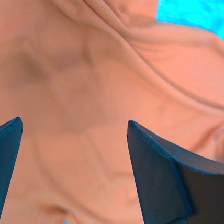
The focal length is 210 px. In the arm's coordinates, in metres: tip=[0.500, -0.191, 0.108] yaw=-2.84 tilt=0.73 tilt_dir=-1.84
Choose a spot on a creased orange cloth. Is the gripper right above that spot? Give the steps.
Creased orange cloth: at (73, 77)
Where the gripper would land: (41, 94)
Gap right in the picture ≈ 0.038 m
Gap up in the picture ≈ 0.017 m
Picture right, in the arm's axes = (cos(yaw), sin(yaw)) = (cos(-2.84), sin(-2.84)) = (-0.955, -0.297)
Picture up, in the arm's axes = (-sin(yaw), cos(yaw)) = (0.297, -0.955)
Move = gap right · picture right + gap up · picture up = 0.038 · (-0.955, -0.297) + 0.017 · (0.297, -0.955) = (-0.031, -0.028) m
New position = tip + move = (0.500, -0.191) + (-0.031, -0.028) = (0.469, -0.219) m
Distance to move = √((-0.031)² + (-0.028)²) = 0.042 m
Lined up (within 0.02 m)? 0.042 ≥ 0.02, so no
